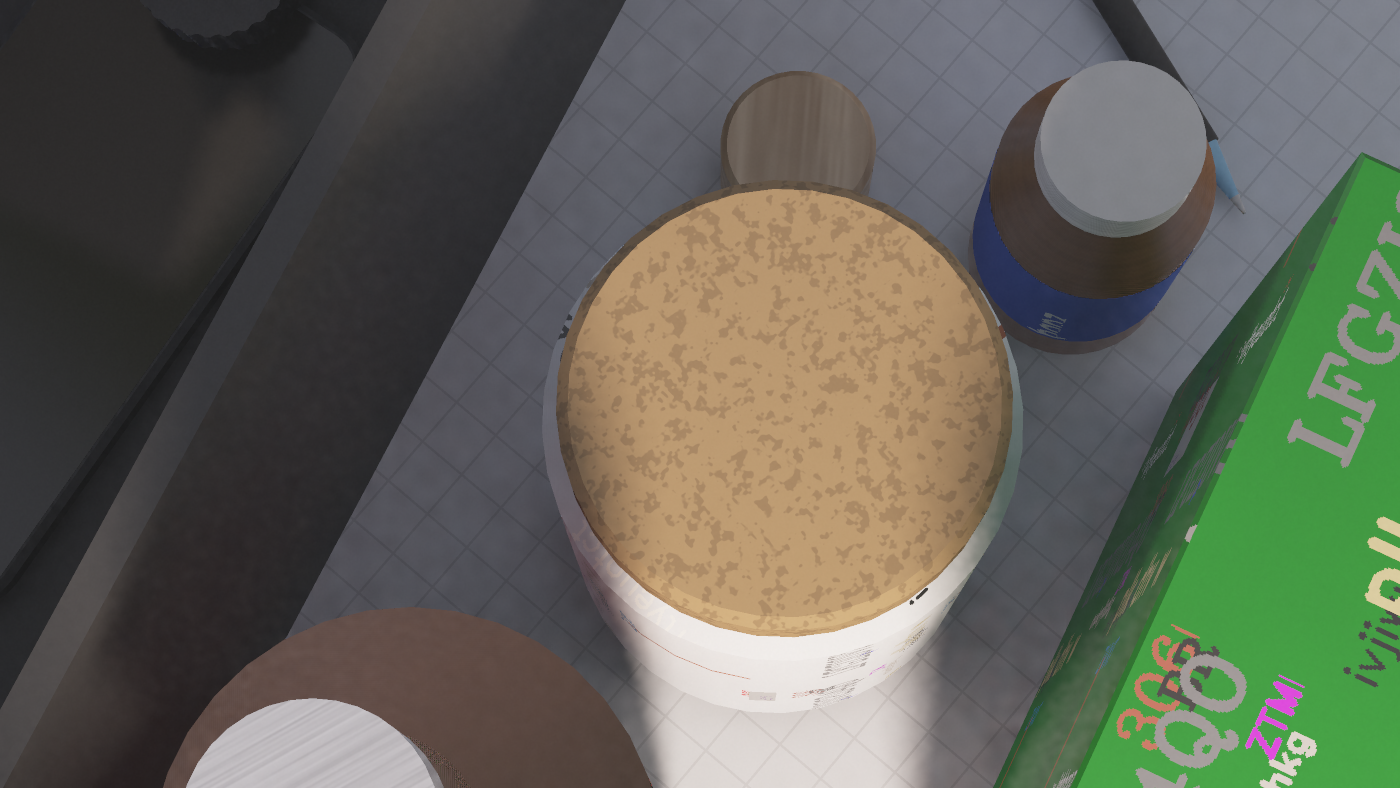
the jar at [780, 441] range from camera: 55 centimetres
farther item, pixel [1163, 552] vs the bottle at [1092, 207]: the bottle at [1092, 207]
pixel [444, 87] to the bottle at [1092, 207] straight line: 12 centimetres
